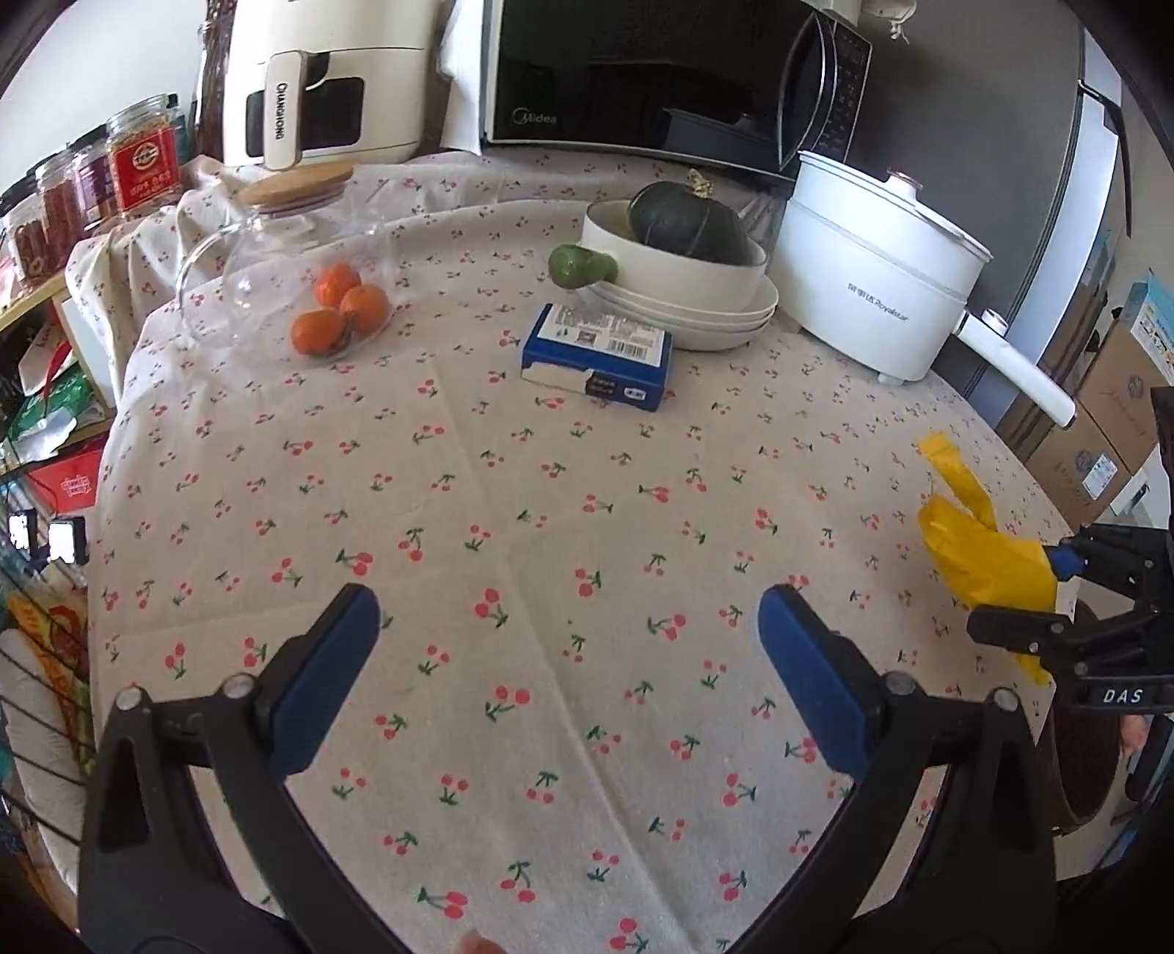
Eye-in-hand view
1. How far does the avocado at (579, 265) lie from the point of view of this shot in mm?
253 mm
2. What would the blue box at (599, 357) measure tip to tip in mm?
87 mm
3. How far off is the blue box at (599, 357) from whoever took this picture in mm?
260 mm
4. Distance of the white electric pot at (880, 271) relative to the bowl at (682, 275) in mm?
192 mm
